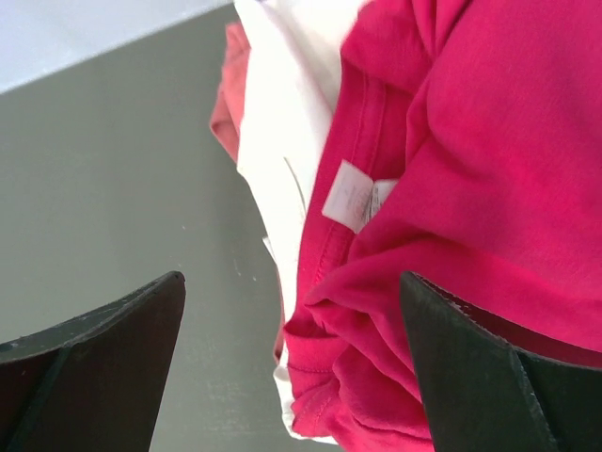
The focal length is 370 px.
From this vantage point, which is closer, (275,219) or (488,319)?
(488,319)

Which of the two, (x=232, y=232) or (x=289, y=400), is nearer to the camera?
(x=289, y=400)

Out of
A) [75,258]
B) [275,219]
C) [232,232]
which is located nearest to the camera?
[275,219]

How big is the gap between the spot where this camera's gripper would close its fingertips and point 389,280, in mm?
40

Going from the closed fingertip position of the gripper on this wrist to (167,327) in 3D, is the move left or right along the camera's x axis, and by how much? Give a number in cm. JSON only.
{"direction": "left", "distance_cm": 4.3}

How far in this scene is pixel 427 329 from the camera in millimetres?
118

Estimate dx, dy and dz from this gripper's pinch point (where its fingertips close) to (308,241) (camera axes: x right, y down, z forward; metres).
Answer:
(0.008, -0.014, 0.035)

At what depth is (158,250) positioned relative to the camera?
28.2 cm

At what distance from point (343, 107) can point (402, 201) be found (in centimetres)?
5.5

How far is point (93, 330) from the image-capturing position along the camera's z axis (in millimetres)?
86

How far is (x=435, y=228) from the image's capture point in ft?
0.483

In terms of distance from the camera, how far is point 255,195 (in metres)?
0.219

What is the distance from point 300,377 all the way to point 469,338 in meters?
0.136

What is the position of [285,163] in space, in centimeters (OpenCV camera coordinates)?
(-0.9, -3.7, 20.8)

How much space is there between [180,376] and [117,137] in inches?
7.58

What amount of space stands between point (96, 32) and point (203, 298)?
0.692 ft

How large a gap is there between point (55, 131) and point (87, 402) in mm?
300

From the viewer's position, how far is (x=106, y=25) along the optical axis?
0.855ft

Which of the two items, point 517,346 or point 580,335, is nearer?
point 517,346

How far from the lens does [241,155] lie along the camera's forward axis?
22.1 cm

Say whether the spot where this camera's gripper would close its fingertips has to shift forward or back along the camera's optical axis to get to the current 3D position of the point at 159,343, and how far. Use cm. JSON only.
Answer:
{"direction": "back", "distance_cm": 2.9}

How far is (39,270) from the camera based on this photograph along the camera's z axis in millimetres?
321

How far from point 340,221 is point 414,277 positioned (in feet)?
0.172

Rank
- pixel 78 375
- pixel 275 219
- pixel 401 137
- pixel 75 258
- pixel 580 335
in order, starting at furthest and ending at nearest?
pixel 75 258, pixel 275 219, pixel 401 137, pixel 580 335, pixel 78 375

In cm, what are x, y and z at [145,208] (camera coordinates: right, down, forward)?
(-12.0, -1.6, 28.3)

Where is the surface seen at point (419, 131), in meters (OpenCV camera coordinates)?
(0.051, -0.042, 0.159)

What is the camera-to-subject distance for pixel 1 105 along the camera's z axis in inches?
12.58
